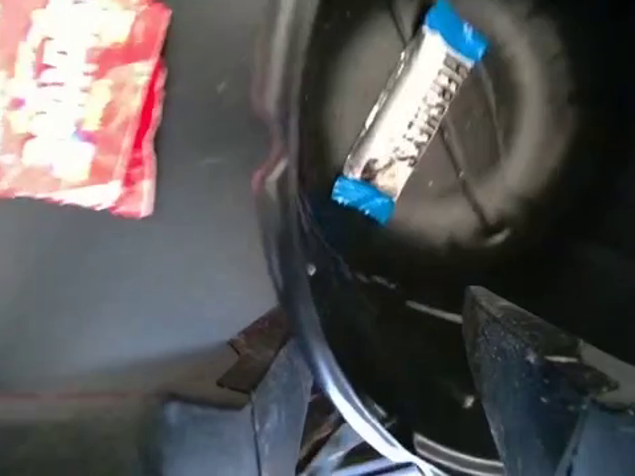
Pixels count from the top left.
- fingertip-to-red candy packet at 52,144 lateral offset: 12 cm to the left
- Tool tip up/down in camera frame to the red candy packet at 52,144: Up
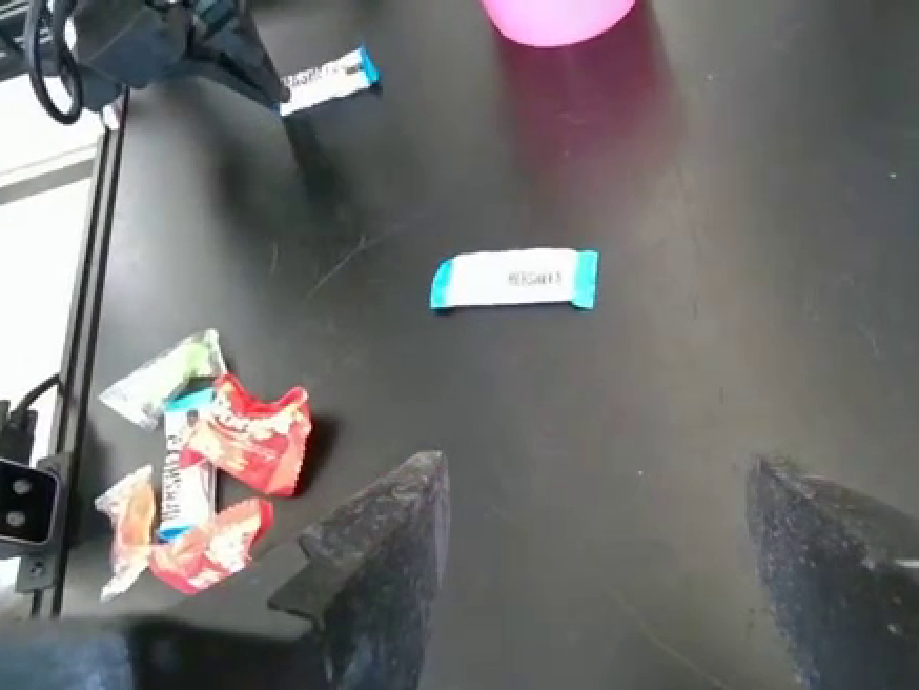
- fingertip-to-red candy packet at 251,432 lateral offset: 16 cm to the left
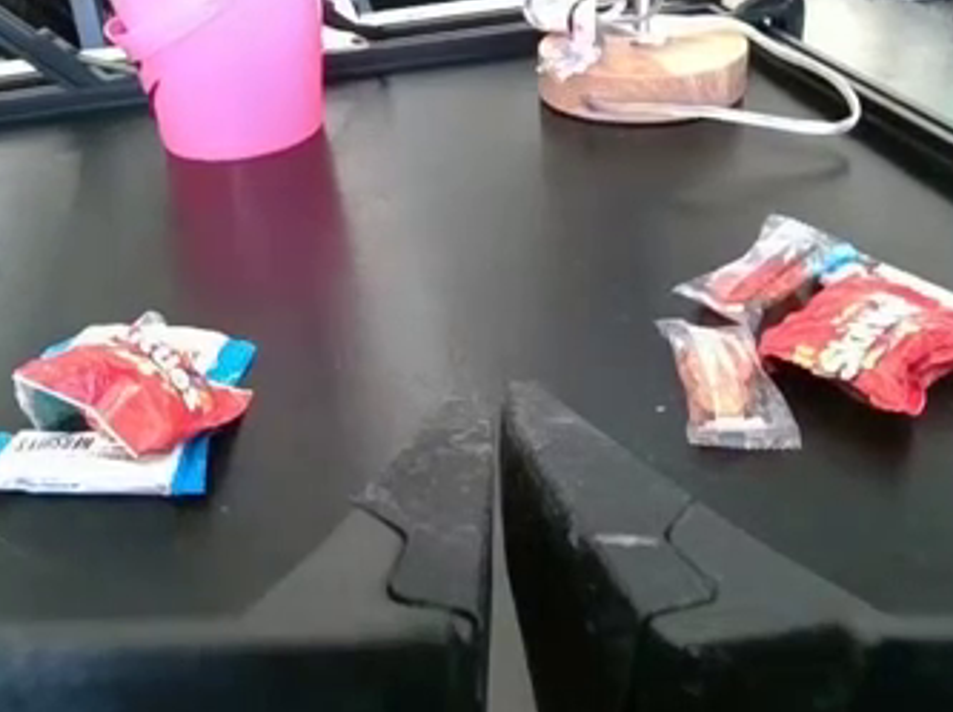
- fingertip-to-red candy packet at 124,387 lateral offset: 11 cm to the left
